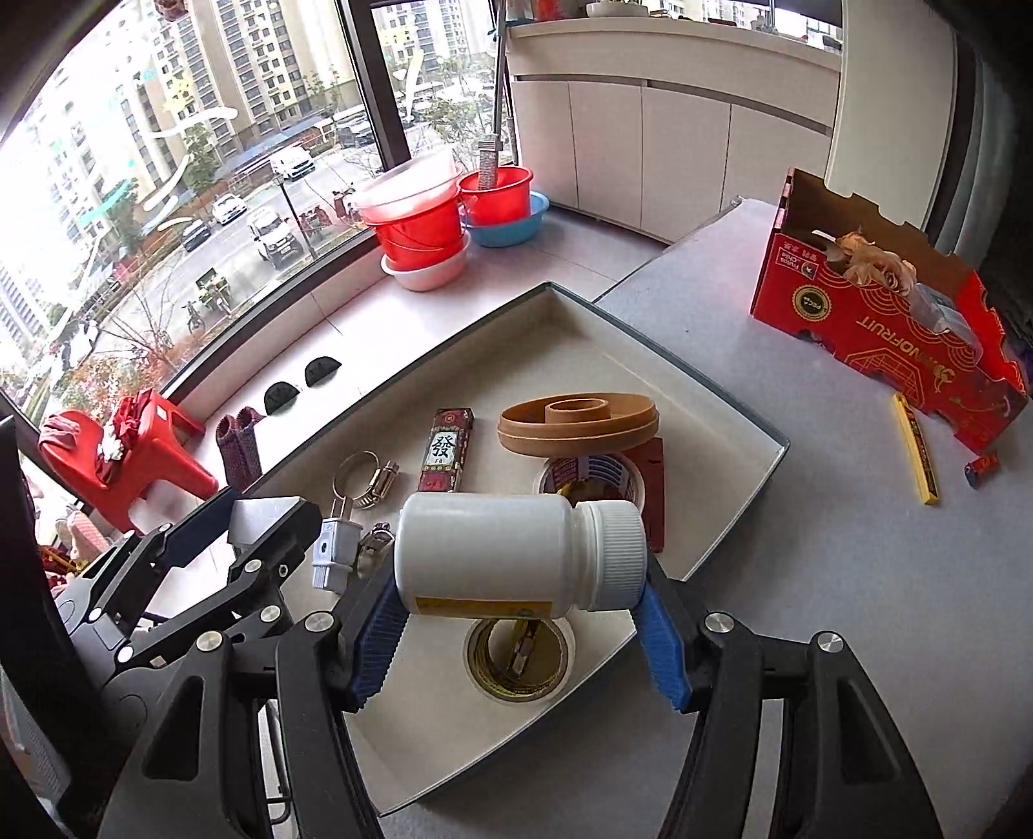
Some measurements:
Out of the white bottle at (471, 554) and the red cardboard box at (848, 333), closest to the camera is the white bottle.
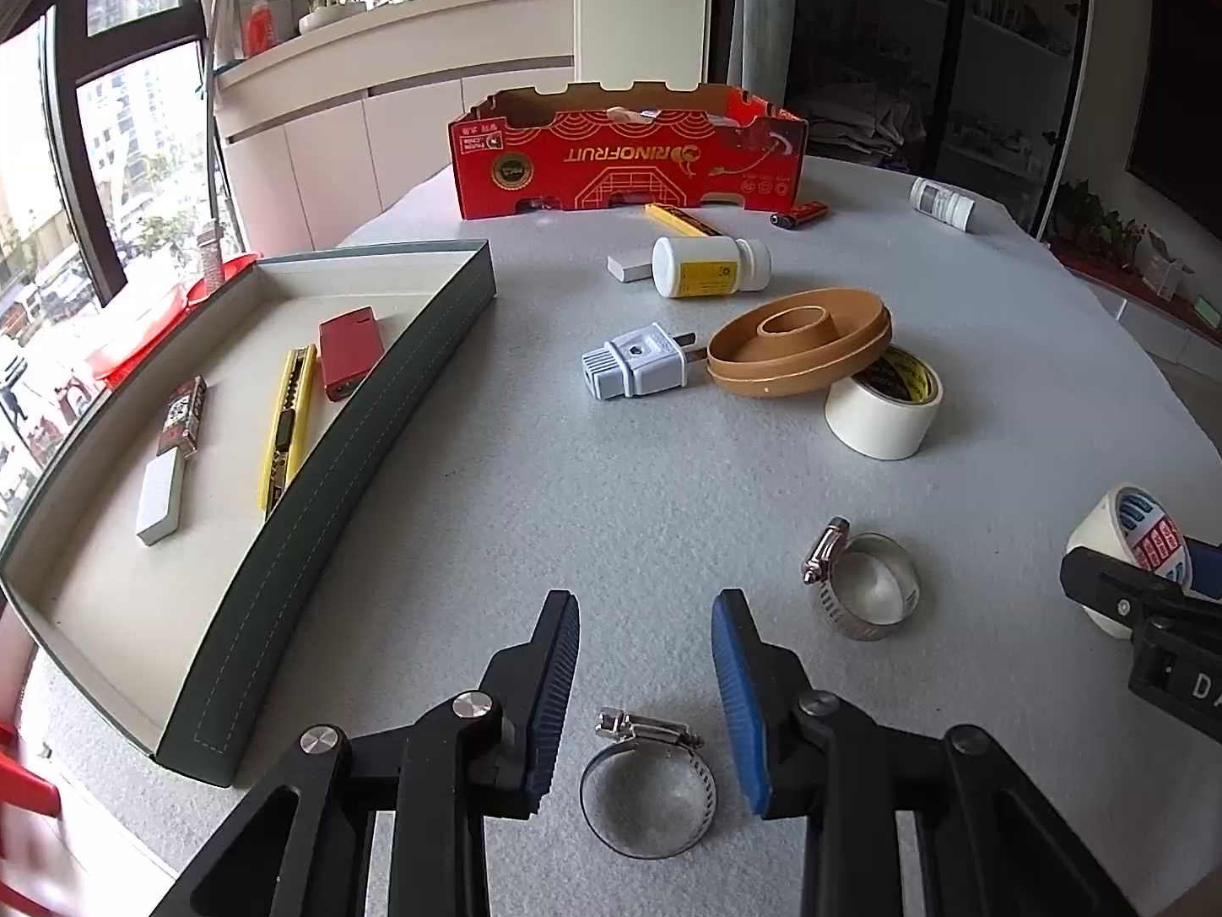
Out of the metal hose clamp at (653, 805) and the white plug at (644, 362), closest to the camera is the metal hose clamp.
